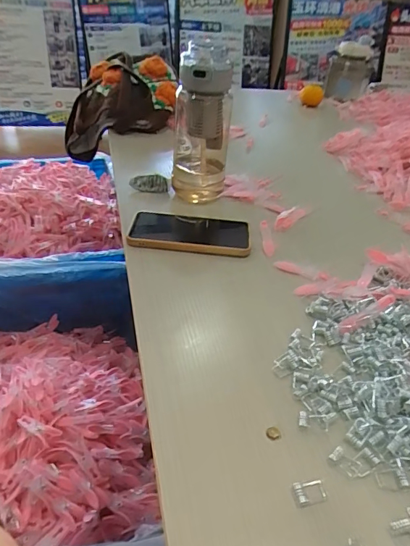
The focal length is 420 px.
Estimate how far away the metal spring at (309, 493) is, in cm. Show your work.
Edge pixels: (293, 496), (324, 488)
Actual span ~ 2.2 cm
Apparent span = sqrt((324 - 293)**2 + (496 - 488)**2) = 32 px
Distance = focal length * actual span / apparent span = 420 * 2.2 / 32 = 28.9 cm
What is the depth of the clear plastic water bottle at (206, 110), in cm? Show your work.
Edge pixels: (207, 37), (198, 203)
Actual span ~ 23.8 cm
Apparent span = sqrt((207 - 198)**2 + (203 - 37)**2) = 166 px
Distance = focal length * actual span / apparent span = 420 * 23.8 / 166 = 60.2 cm
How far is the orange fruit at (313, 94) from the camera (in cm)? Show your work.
Edge pixels: (299, 95), (323, 95)
Actual span ~ 6.9 cm
Apparent span = 323 - 299 = 24 px
Distance = focal length * actual span / apparent span = 420 * 6.9 / 24 = 120.8 cm
